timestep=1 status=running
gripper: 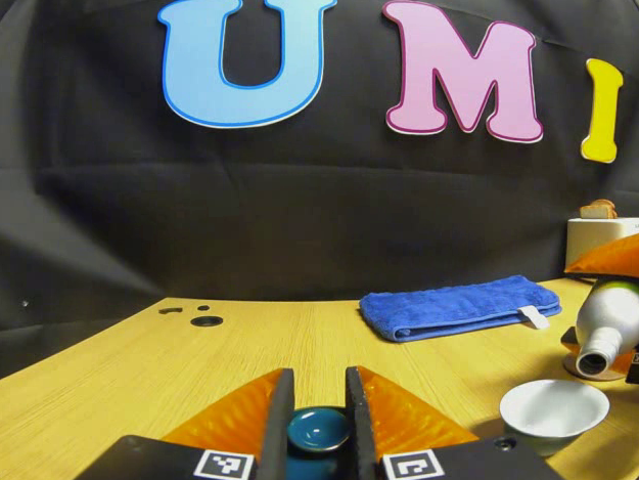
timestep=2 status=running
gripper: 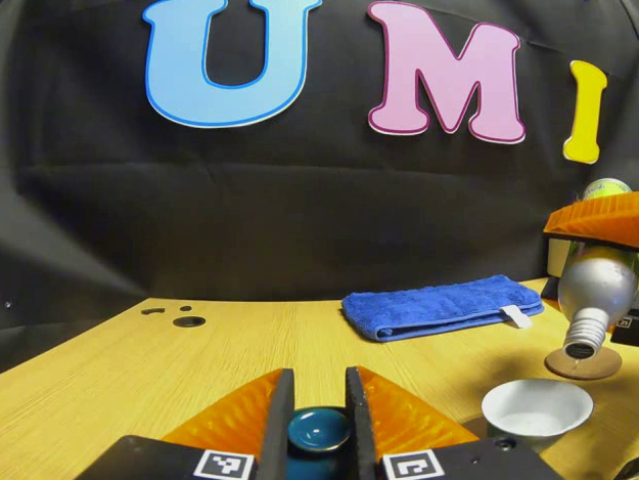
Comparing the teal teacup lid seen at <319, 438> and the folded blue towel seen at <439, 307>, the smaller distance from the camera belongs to the teal teacup lid.
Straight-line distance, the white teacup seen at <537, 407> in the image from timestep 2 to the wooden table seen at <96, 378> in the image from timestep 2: 41.1 centimetres.
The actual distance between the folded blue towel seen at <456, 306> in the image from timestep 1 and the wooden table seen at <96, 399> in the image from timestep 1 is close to 52.0 centimetres.
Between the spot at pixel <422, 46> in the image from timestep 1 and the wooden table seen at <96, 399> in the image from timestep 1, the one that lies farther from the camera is the spot at pixel <422, 46> in the image from timestep 1.
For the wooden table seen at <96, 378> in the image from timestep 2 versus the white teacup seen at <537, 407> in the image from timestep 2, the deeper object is the wooden table.
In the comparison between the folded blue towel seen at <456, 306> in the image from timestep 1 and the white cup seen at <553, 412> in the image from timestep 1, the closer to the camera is the white cup.
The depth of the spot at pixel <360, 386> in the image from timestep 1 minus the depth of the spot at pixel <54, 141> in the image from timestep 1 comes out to -35.6 centimetres.
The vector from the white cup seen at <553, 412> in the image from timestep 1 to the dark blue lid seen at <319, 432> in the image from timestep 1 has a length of 17.3 centimetres.
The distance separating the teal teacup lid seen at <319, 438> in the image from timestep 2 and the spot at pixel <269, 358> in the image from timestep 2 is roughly 30.2 centimetres.
